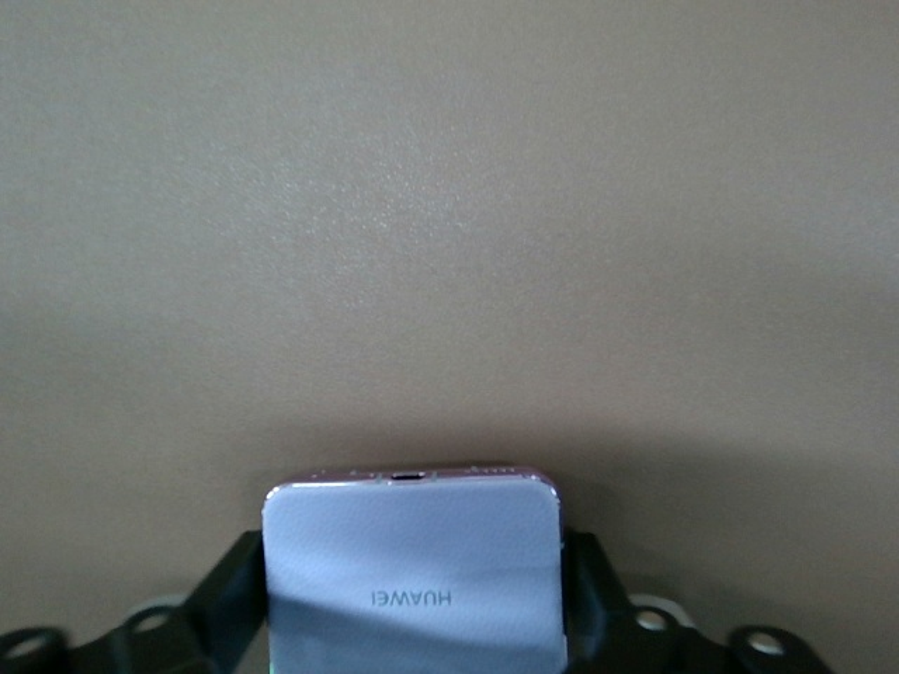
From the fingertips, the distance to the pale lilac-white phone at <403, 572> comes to 3.7 cm.
